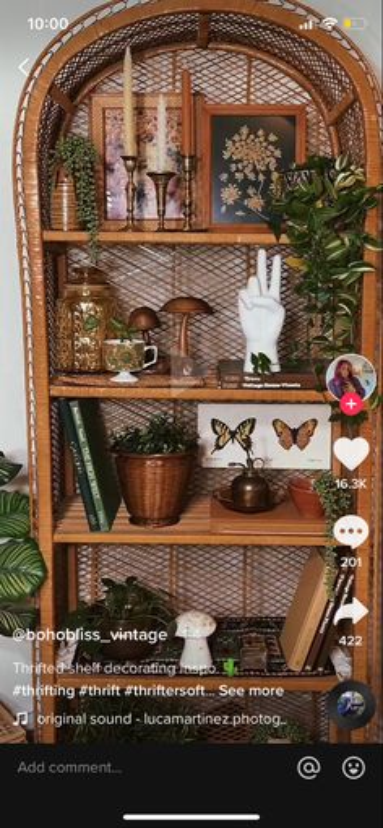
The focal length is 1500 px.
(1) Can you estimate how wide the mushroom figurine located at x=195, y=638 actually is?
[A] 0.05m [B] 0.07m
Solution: B
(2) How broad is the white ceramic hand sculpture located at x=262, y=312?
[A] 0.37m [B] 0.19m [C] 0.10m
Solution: C
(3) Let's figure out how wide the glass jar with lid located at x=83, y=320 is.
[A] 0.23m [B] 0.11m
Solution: B
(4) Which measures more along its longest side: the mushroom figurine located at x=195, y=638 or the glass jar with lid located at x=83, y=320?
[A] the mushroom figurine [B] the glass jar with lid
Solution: B
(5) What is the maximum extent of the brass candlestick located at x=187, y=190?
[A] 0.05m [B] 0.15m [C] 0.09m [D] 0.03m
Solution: B
